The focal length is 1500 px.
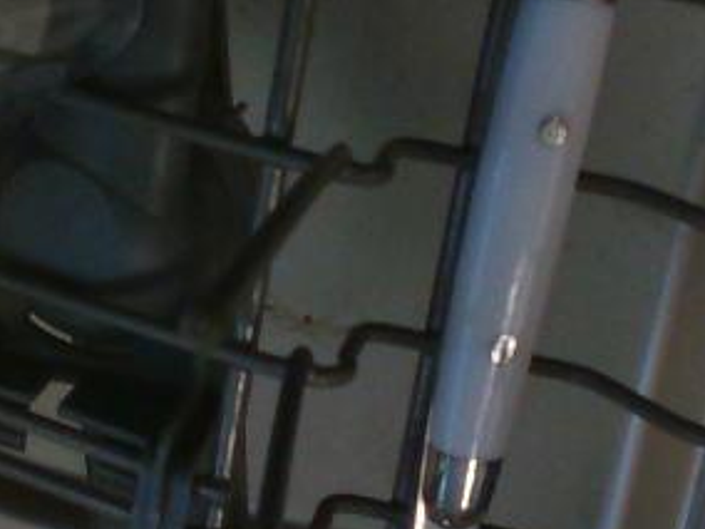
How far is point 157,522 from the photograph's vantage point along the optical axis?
0.838ft

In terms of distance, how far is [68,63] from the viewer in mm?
247

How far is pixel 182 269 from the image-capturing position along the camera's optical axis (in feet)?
0.867

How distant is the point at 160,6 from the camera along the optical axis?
24.9 cm

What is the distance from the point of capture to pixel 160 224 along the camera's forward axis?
25.9 centimetres

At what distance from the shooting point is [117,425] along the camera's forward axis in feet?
0.847

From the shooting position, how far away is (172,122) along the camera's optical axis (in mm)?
247

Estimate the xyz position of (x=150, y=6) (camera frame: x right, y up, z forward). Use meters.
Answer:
(-0.033, 0.043, 0.249)

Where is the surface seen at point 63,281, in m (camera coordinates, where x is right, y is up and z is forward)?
(-0.051, -0.003, 0.264)

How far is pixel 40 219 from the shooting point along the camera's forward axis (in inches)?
10.29

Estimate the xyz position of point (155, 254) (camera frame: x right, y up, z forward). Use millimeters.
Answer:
(-34, 2, 261)

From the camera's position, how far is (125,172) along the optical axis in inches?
10.06
